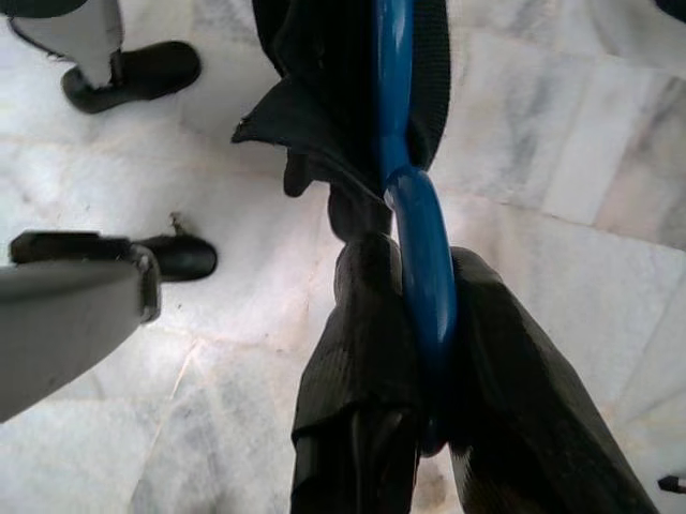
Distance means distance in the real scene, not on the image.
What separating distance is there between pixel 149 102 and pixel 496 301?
0.68 metres

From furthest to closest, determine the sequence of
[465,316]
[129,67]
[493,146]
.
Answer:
[493,146], [129,67], [465,316]

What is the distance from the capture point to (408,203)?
0.259ft

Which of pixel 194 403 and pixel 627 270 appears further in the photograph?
pixel 627 270

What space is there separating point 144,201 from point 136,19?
10.43 inches

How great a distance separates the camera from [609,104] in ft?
2.53

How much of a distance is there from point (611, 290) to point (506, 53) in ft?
1.54

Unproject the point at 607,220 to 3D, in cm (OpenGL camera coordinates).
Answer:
(47.7, 5.9, -78.5)

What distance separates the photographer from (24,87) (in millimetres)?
598

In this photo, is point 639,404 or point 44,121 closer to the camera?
point 44,121

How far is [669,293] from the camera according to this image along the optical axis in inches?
32.30

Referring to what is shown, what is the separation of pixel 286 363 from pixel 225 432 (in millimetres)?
142

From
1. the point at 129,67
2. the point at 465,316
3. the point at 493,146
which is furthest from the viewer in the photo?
the point at 493,146

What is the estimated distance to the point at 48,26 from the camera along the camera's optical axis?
1.122ft

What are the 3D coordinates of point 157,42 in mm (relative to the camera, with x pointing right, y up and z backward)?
(-277, 310, -632)

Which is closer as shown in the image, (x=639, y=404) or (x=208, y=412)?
(x=208, y=412)

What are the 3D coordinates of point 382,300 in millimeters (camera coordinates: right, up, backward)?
(6, -7, -68)

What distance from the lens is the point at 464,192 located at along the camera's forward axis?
73.3 cm

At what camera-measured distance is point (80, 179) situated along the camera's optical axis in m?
0.62

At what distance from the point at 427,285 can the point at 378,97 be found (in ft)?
0.19

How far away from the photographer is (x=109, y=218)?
627mm

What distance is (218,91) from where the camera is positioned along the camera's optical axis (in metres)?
0.65

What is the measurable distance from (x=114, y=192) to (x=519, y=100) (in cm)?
66.7
